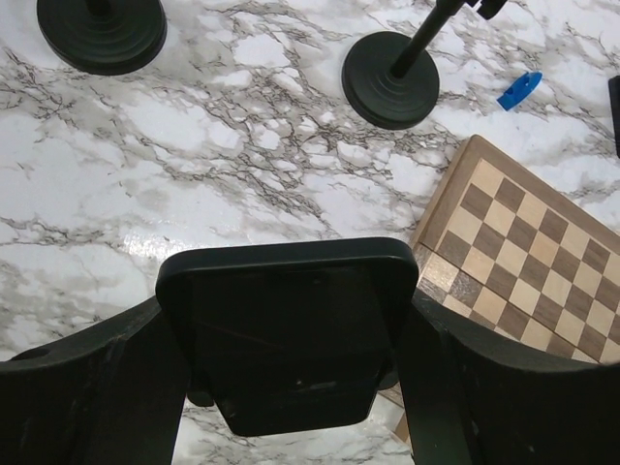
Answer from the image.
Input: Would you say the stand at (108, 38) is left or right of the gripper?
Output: The answer is left.
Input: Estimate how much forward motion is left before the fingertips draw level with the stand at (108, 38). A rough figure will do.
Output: 29 centimetres ahead.
